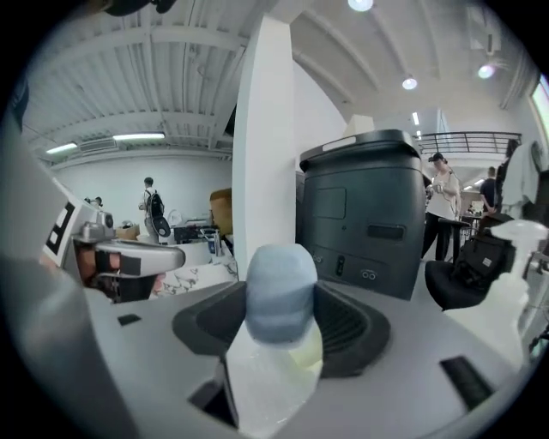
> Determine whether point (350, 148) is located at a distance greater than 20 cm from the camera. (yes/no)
Yes
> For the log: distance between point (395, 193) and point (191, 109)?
Approx. 318.8 cm
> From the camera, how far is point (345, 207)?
Approx. 45.3 cm
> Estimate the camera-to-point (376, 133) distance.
Approx. 29.7 cm
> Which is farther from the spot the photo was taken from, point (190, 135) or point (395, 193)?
Point (190, 135)
